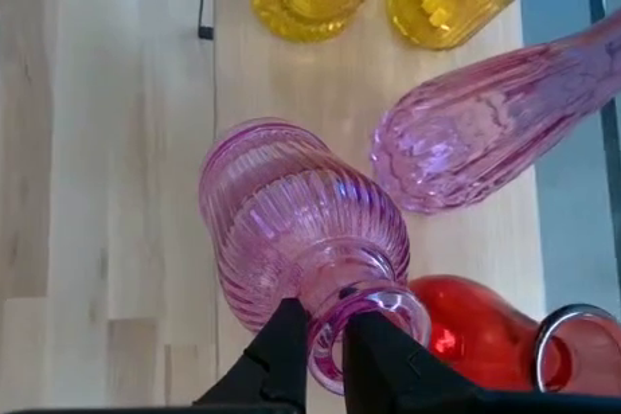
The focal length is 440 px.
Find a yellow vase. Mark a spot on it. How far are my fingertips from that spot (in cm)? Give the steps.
Where the fingertips would meet: at (321, 315), depth: about 10.9 cm
Yellow vase: at (307, 20), depth: about 22.5 cm
Ahead = object depth - fingertip depth = 22.5 - 10.9 = 11.6 cm
Right of the fingertips: about 0.4 cm
Down from the fingertips: about -13.3 cm
Straight-line distance = sqrt(ahead^2 + right^2 + down^2) = sqrt(11.6^2 + 0.4^2 + (-13.3)^2) = 17.7 cm
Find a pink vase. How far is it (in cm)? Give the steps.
Location: (304, 222)
Edges: (226, 297), (389, 198)
Apparent size = sqrt((389 - 226)^2 + (297 - 198)^2) = 191 px
Real size: about 5.5 cm
Depth = focal length * real size / apparent size = 440 * 5.5 / 191 = 12.7 cm
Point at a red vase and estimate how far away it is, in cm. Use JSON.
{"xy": [570, 355], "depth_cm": 14.7}
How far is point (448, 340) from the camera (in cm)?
18.7
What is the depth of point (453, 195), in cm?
21.4
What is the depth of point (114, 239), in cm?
34.8
